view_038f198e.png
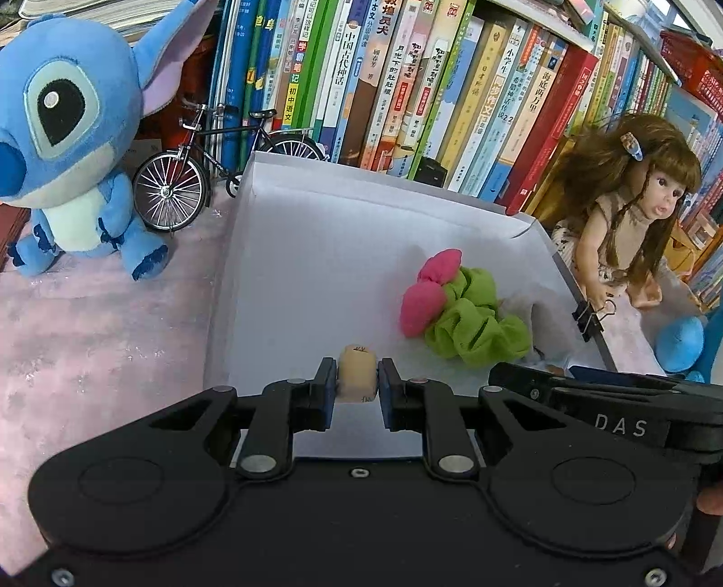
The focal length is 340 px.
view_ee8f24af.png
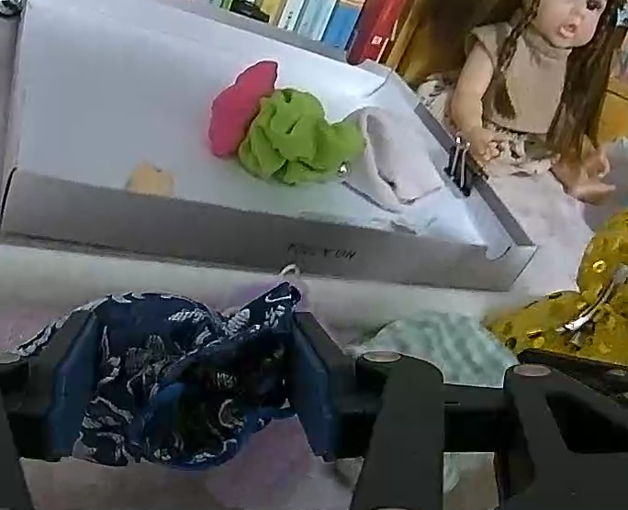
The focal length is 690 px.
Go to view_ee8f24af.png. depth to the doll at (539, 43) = 20 inches.
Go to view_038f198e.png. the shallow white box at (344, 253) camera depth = 10 inches.
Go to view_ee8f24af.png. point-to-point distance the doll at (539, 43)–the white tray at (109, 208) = 15 inches.
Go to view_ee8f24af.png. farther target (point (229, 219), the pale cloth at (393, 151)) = The pale cloth at (393, 151).
